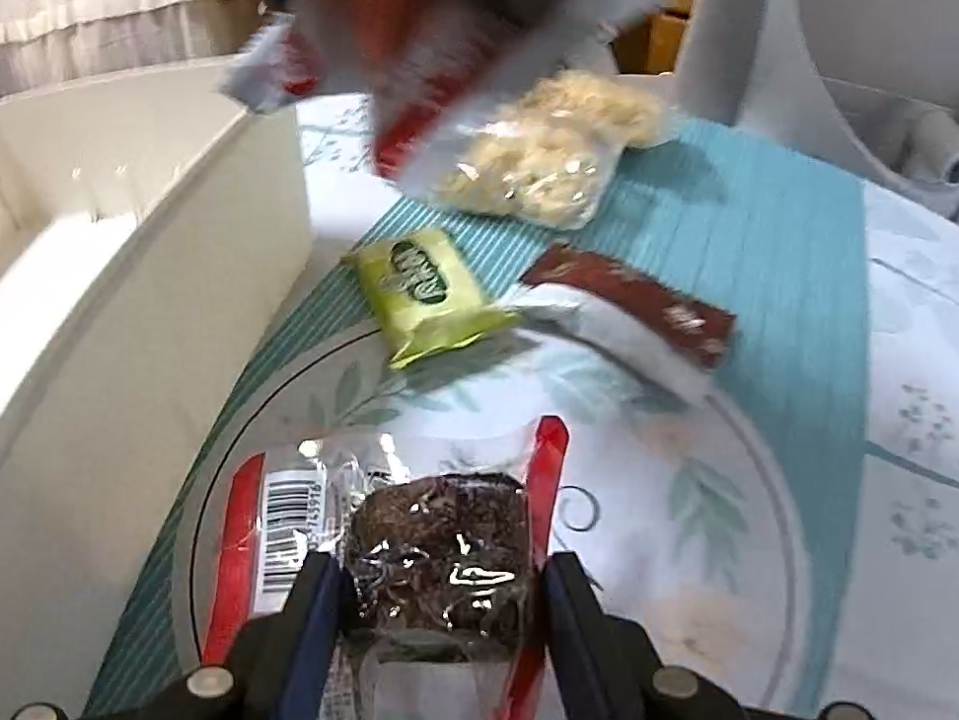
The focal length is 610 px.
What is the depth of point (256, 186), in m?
0.190
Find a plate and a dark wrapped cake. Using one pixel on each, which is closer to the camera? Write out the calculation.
Plate: pixel (735, 520), depth: about 18.0 cm
Dark wrapped cake: pixel (439, 550), depth: about 11.7 cm
Comparison: 11.7 < 18.0
Closer to the camera: dark wrapped cake
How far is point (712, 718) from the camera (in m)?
0.066
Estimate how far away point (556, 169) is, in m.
0.250
